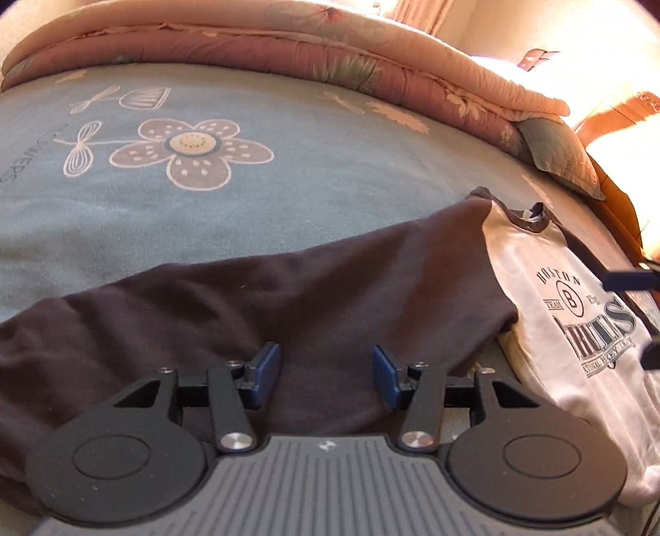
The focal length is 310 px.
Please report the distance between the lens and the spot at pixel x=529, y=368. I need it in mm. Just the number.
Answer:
196
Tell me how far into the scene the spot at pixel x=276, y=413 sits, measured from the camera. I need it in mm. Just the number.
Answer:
135
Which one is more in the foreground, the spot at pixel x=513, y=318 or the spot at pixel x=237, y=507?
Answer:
spot at pixel x=237, y=507
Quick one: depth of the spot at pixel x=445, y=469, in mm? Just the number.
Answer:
48
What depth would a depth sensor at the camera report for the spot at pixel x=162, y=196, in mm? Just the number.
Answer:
219
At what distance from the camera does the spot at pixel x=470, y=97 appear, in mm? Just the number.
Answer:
717
